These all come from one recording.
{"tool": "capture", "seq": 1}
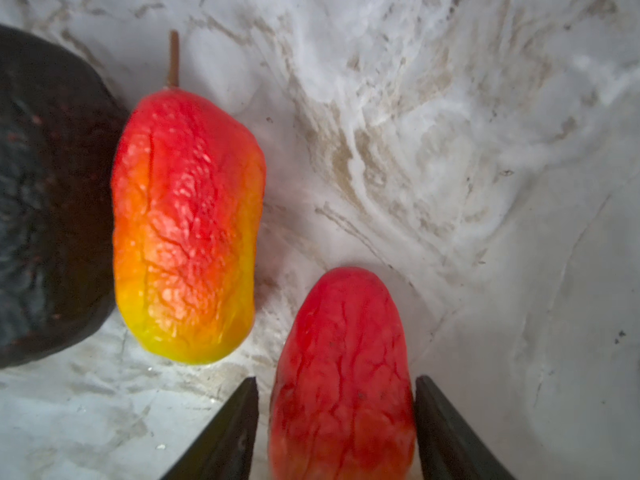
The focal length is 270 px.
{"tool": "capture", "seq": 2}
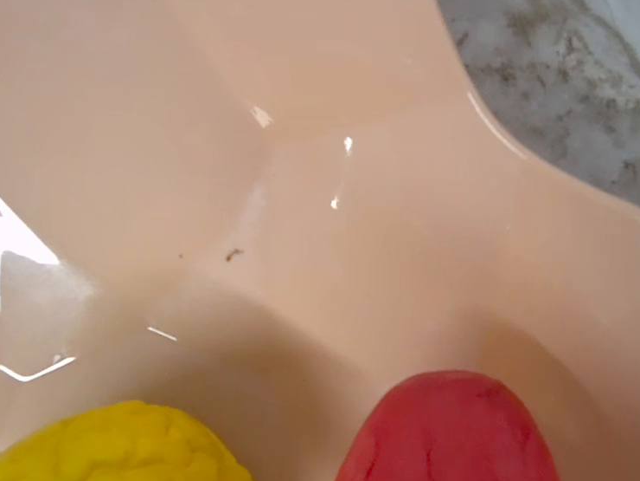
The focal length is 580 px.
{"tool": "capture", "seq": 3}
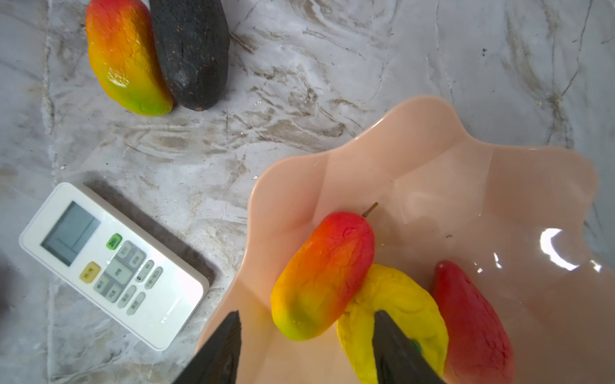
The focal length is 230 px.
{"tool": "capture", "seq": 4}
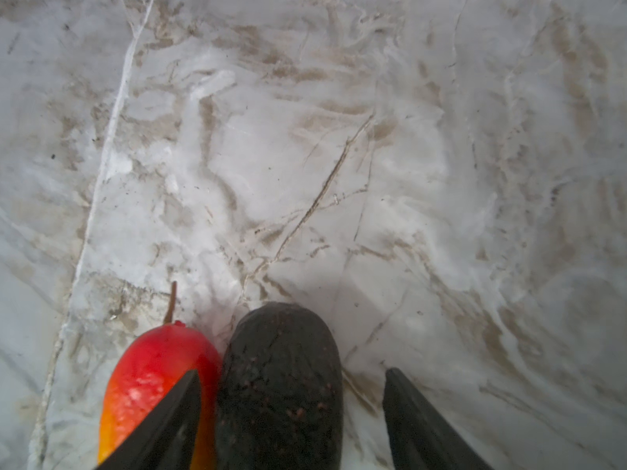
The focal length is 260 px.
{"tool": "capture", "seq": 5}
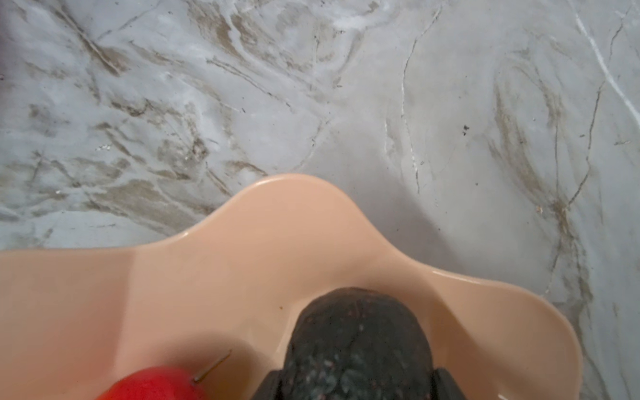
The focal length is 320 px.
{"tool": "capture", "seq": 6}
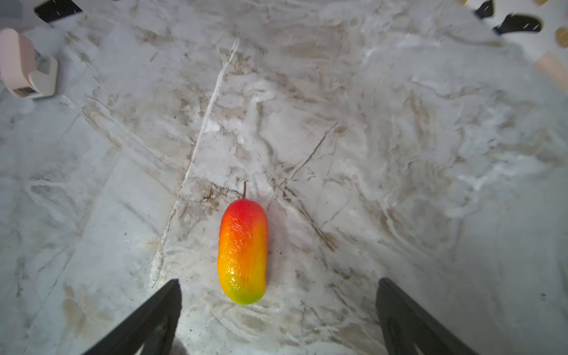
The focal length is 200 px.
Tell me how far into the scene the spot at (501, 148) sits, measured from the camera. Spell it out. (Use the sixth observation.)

Twenty-four centimetres.

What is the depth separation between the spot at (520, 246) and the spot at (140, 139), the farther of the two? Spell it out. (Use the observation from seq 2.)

Three centimetres.

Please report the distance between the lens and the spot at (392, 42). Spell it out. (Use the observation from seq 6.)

Twenty-eight centimetres.

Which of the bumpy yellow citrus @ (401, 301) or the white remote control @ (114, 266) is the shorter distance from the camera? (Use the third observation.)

The bumpy yellow citrus.

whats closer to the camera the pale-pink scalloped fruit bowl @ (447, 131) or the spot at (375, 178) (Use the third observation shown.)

The pale-pink scalloped fruit bowl @ (447, 131).

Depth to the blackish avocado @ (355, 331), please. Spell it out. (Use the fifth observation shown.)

Eight centimetres.

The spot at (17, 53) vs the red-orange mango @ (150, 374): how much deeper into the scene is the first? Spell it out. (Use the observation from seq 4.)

Eight centimetres.

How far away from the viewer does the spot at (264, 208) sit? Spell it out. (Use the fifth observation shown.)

Eleven centimetres.

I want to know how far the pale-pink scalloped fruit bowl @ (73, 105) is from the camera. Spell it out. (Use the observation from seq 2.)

Fourteen centimetres.

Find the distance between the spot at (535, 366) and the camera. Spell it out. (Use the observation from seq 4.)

Twelve centimetres.

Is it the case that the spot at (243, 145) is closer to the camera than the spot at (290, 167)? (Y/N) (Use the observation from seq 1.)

Y.

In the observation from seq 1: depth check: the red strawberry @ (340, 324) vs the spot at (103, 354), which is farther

The spot at (103, 354).

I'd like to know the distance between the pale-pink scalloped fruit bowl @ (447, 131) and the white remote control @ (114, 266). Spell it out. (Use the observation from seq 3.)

Twenty-four centimetres.

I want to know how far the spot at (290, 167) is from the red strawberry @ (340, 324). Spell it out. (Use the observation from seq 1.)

Six centimetres.

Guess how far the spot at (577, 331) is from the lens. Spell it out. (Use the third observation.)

Fifteen centimetres.

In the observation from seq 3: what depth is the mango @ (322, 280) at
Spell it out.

Thirteen centimetres.

